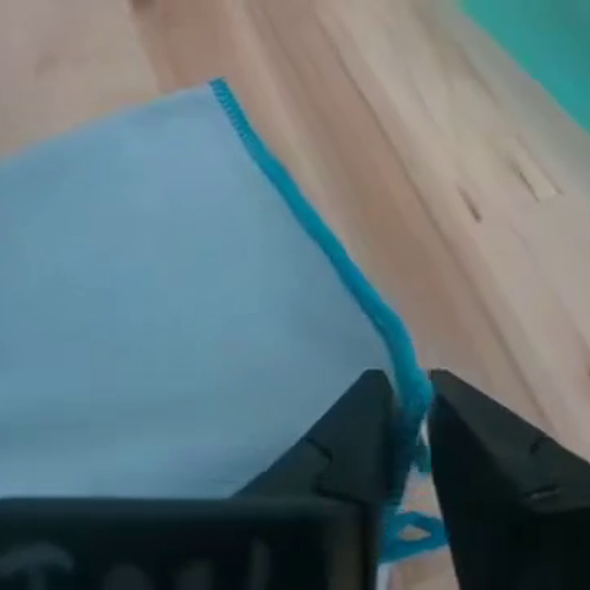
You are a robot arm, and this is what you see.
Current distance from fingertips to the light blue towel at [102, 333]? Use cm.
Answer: Roughly 10.7 cm.
